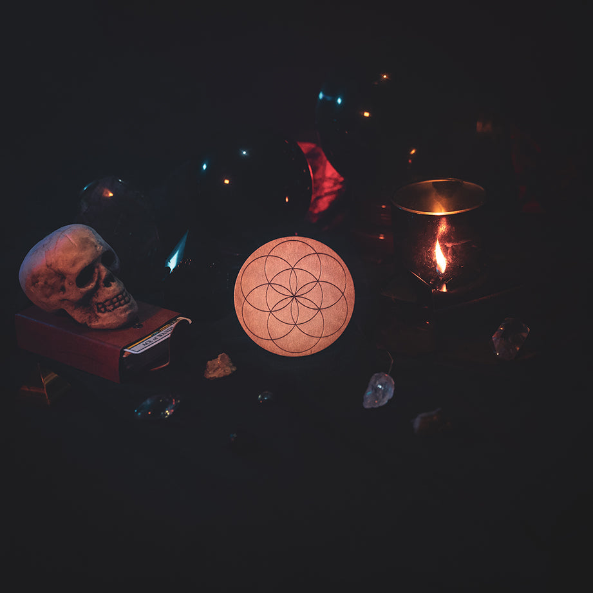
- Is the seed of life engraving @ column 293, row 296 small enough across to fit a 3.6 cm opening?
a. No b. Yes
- a
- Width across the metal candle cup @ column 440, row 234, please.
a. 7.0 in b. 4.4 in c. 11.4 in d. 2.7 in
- d
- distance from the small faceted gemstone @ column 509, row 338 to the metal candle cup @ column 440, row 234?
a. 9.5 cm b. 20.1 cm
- a
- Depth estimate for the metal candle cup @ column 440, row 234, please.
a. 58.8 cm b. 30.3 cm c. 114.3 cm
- a
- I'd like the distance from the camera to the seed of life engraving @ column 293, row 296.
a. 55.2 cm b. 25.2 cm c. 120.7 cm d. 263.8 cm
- a
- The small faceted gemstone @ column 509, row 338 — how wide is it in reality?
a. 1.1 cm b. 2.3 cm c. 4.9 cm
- b
